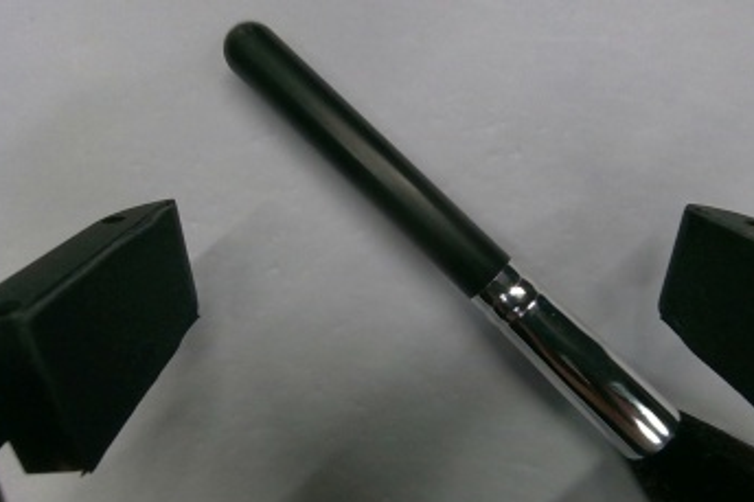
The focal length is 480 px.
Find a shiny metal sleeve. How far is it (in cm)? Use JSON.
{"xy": [634, 417], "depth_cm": 9.2}
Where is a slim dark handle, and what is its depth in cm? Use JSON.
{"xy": [266, 64], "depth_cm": 9.8}
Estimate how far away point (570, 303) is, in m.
0.103
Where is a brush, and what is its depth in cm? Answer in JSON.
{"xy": [713, 481], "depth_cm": 9.5}
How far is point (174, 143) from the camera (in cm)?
10.4
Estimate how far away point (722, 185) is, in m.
0.104
